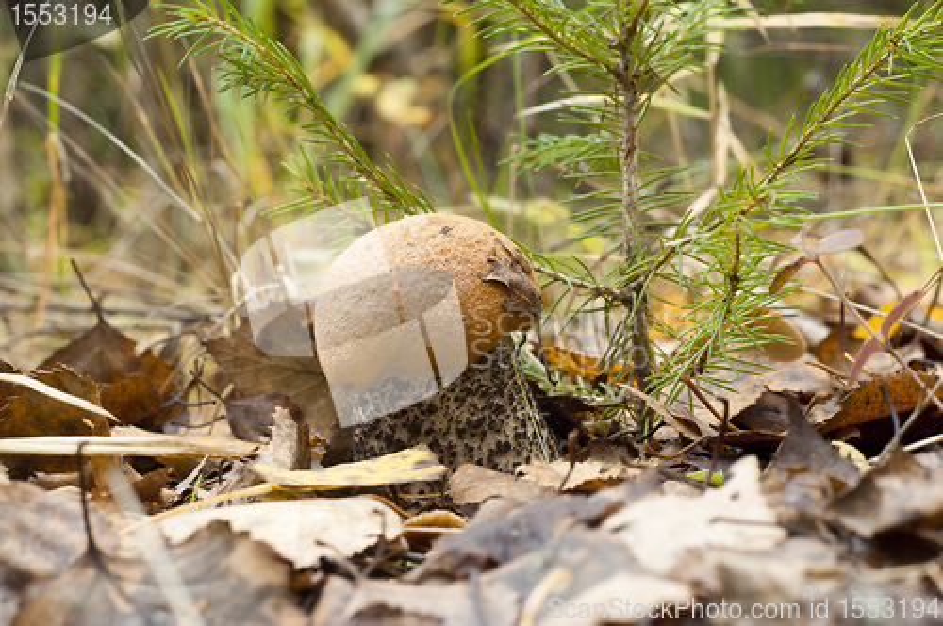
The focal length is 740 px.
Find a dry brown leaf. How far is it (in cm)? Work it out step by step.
Pixel: (298, 527)
Edges: (161, 525), (400, 527)
Apparent size = sqrt((400 - 161)**2 + (527 - 525)**2) = 239 px
True size ~ 5.8 cm
Distance = focal length * true size / apparent size = 740 * 5.8 / 239 = 18.0 cm
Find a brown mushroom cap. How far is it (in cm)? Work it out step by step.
Pixel: (412, 293)
Edges: (317, 340), (521, 255)
Apparent size = sqrt((521 - 317)**2 + (340 - 255)**2) = 221 px
True size ~ 6.7 cm
Distance = focal length * true size / apparent size = 740 * 6.7 / 221 = 22.4 cm
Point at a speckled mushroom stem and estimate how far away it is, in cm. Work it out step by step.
Pixel: (468, 419)
Edges: (353, 440), (536, 408)
Apparent size = sqrt((536 - 353)**2 + (440 - 408)**2) = 186 px
True size ~ 6.3 cm
Distance = focal length * true size / apparent size = 740 * 6.3 / 186 = 25.1 cm
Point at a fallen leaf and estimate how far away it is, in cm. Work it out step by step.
Pixel: (521, 528)
Edges: (408, 576), (657, 479)
Apparent size = sqrt((657 - 408)**2 + (576 - 479)**2) = 267 px
True size ~ 6.2 cm
Distance = focal length * true size / apparent size = 740 * 6.2 / 267 = 17.2 cm
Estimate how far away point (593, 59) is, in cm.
25.0
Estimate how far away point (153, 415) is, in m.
0.311
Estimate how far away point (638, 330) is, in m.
0.270
